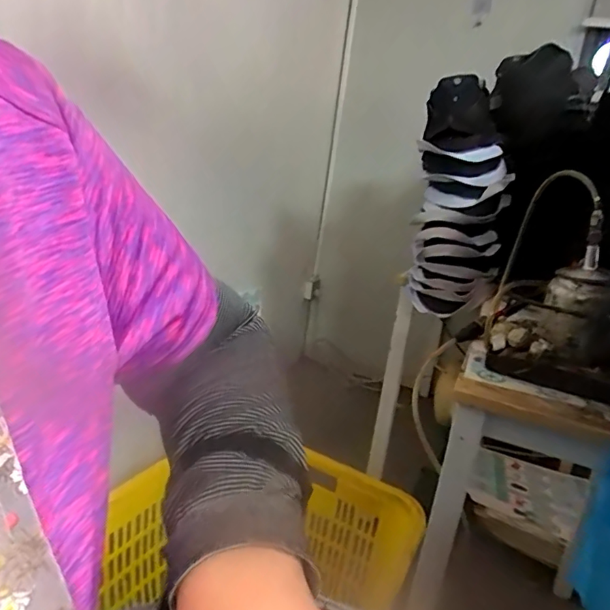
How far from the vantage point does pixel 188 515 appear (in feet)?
0.785

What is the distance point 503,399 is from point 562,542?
1.023m

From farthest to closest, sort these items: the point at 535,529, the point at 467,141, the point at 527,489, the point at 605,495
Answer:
the point at 527,489 → the point at 535,529 → the point at 467,141 → the point at 605,495

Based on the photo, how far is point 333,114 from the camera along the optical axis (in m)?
2.062

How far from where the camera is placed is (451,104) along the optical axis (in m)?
1.045

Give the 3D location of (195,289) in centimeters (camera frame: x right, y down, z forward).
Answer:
(-7.0, -1.0, 32.5)

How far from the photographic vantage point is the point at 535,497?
64.70 inches

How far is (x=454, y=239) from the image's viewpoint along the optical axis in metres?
1.111

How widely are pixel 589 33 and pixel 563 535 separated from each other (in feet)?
4.372

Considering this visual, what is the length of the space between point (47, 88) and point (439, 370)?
1941 mm

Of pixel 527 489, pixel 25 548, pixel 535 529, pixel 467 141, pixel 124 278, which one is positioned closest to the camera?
pixel 25 548

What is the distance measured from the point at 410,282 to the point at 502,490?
0.797m

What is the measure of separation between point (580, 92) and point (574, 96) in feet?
0.107

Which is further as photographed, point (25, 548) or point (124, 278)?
point (124, 278)

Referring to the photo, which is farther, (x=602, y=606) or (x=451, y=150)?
(x=451, y=150)

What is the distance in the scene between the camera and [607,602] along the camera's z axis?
638 mm

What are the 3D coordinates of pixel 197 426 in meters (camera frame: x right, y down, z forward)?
(-0.063, 0.071, 0.297)

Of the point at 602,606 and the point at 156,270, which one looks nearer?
the point at 156,270

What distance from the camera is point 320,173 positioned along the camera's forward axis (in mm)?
2193

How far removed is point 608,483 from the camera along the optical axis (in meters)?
0.617

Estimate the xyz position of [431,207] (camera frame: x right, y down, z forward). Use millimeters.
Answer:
(297, -228, 1188)

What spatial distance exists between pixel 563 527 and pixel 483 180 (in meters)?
1.096

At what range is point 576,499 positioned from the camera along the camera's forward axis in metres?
1.654
